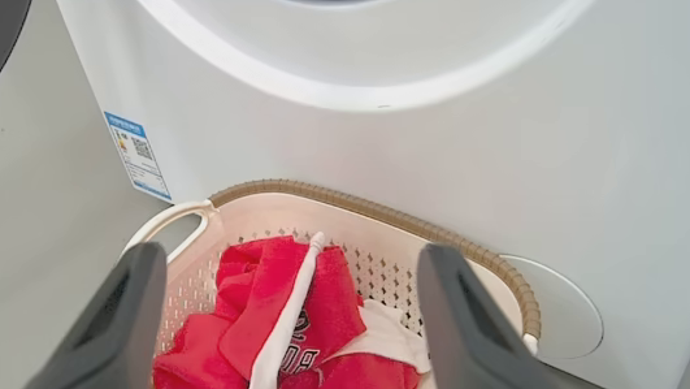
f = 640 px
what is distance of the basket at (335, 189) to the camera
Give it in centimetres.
55.5 cm, roughly.
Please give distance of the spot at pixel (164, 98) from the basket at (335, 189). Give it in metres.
I'd say 0.202 m.
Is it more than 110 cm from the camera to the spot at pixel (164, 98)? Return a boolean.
false
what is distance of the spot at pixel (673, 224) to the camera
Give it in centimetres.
The spot at pixel (673, 224) sits about 40.2 cm away.
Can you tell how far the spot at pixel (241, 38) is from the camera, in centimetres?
Estimated at 53.3 cm.
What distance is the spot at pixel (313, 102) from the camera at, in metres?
The spot at pixel (313, 102) sits about 0.507 m away.
